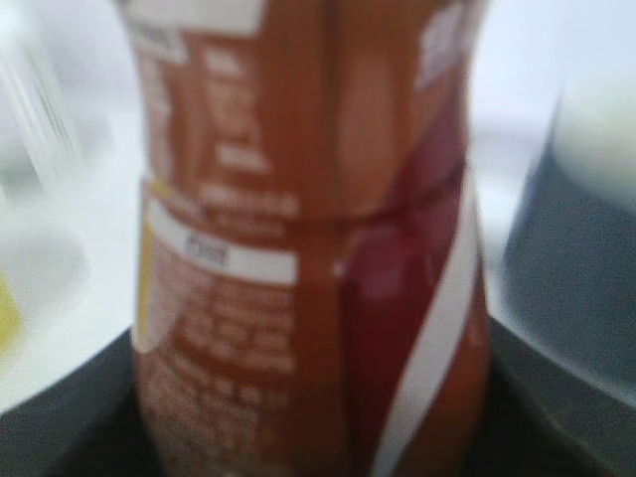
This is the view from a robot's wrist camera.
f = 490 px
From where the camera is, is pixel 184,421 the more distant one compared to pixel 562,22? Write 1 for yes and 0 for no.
0
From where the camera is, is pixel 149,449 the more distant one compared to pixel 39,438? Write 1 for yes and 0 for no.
1
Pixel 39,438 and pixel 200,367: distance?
24 mm
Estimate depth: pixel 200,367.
61 mm
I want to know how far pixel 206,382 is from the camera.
61 mm
